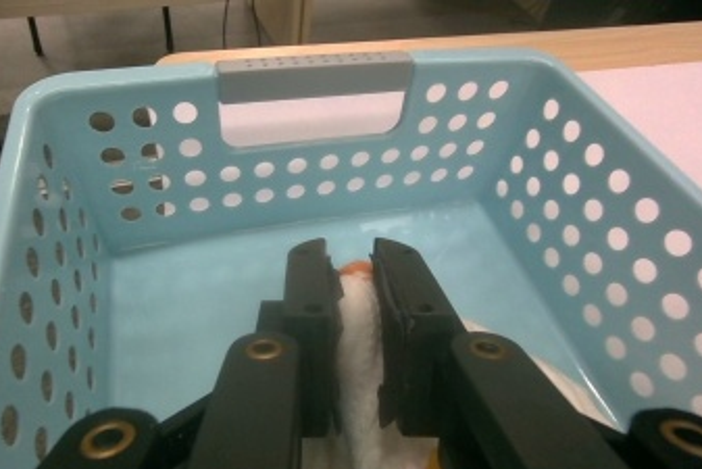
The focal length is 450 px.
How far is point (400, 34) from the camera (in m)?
1.716
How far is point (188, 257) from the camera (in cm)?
21.0
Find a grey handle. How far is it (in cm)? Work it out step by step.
Position in the image: (278, 78)
Edges: (220, 82), (411, 68)
Size in the image = √((411 - 220)² + (82 - 68)²) = 192 px
Physical size ≈ 7.7 cm
Depth = focal length · physical size / size in the image = 450 · 7.7 / 192 = 18.0 cm
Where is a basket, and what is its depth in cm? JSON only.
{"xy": [580, 249], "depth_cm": 18.6}
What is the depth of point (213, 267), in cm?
20.8
